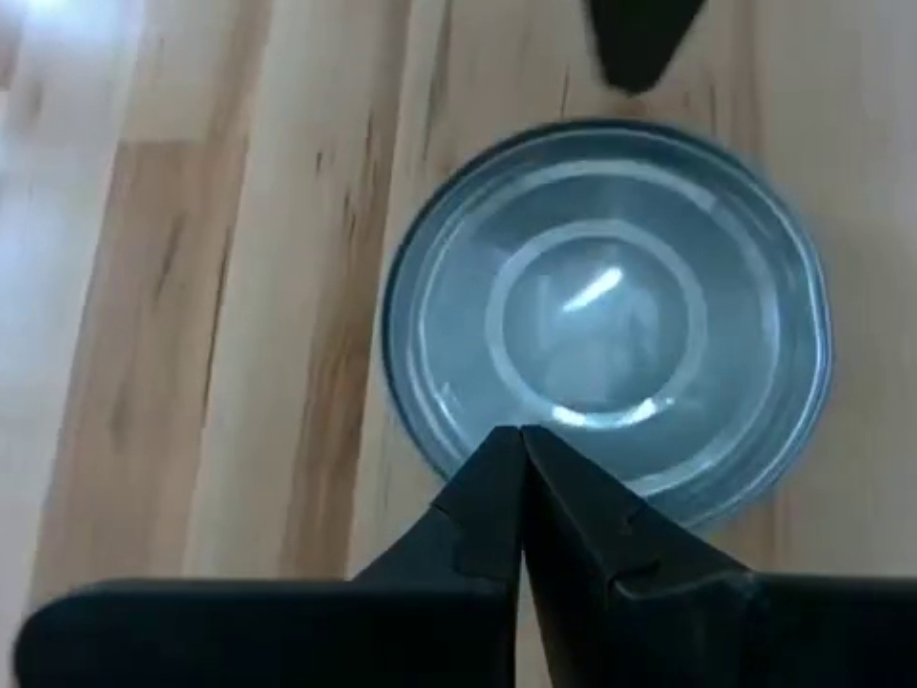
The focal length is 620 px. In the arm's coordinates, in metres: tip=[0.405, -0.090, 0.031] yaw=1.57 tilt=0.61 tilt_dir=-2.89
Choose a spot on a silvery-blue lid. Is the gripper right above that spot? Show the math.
Silvery-blue lid: pixel (606, 314)
Where the gripper would land: (540, 469)
Error right in the image ≈ 0.016 m
Error up in the image ≈ 0.028 m
Image right, in the arm's axes = (cos(yaw), sin(yaw)) = (cos(1.57), sin(1.57)) = (0.001, 1.000)
Image up, in the arm's axes = (-sin(yaw), cos(yaw)) = (-1.000, 0.001)
Move = error right × image right + error up × image up = 0.016 × (0.001, 1.000) + 0.028 × (-1.000, 0.001) = (-0.028, 0.016) m
Goal = tip + move = (0.405, -0.090) + (-0.028, 0.016) = (0.377, -0.074) m
Distance to move = √((-0.028)² + 0.016²) = 0.032 m
Lined up (within 0.02 m)? 0.032 ≥ 0.02, so no
